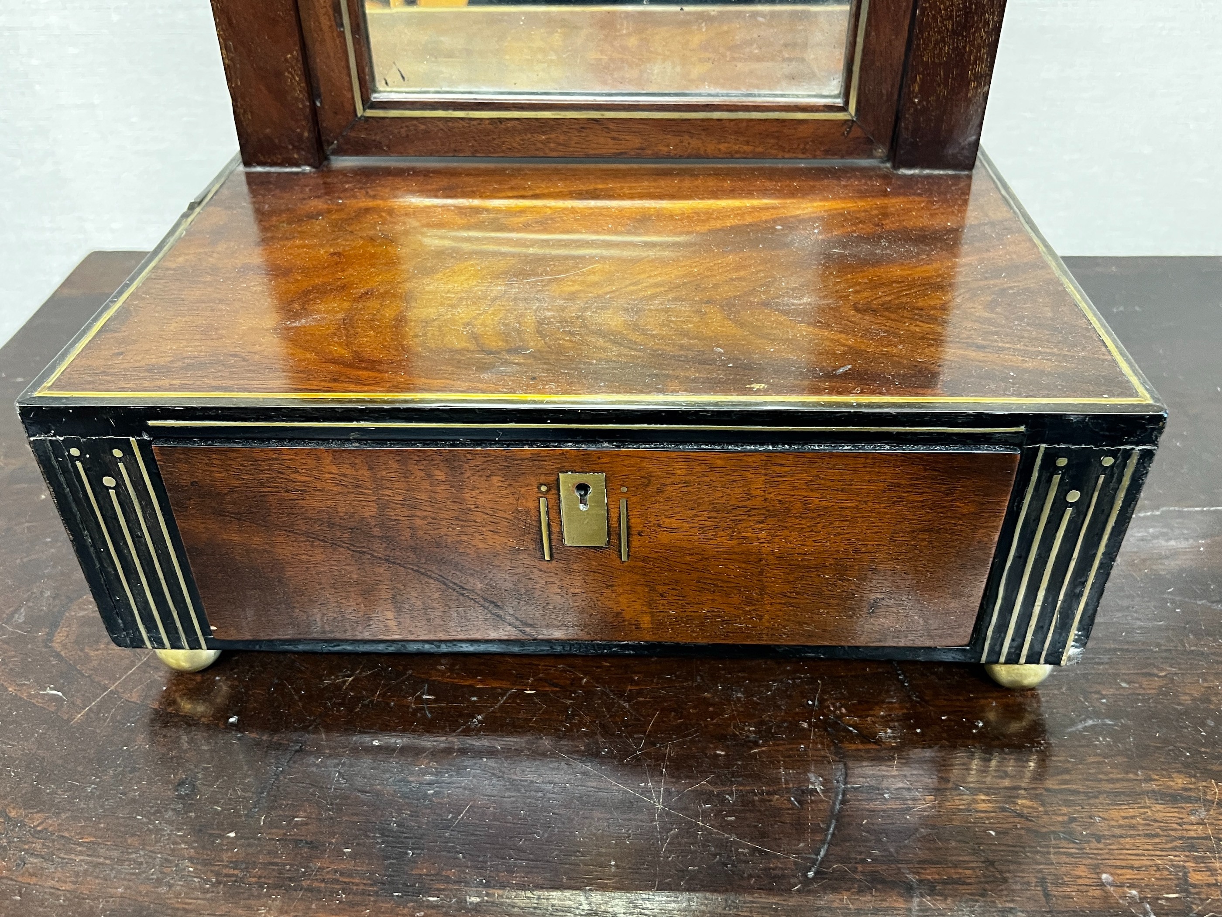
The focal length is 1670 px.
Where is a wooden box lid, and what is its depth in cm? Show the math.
Pixel: (602, 291)
Edge pixels: (115, 300), (1090, 308)
Span in the image = √((1090 − 115)² + (308 − 300)²) = 975 px
Actual span ≈ 38.5 cm
Distance from the camera = focal length × actual span ÷ span in the image = 1670 × 38.5 ÷ 975 = 65.9 cm
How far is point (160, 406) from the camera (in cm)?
59.9
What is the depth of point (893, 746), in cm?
63.7
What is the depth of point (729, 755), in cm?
63.3
